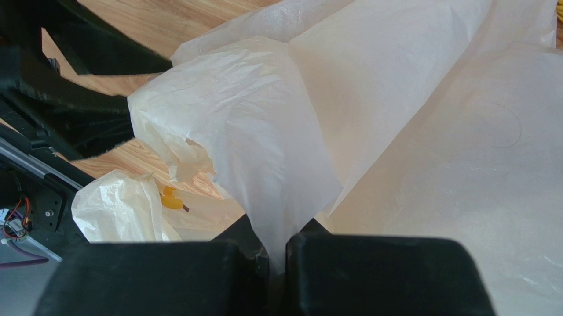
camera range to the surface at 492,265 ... 265 millimeters
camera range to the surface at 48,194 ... 432 millimeters
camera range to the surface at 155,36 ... 351 millimeters
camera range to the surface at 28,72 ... 139 millimeters
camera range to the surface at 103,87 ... 386 millimeters
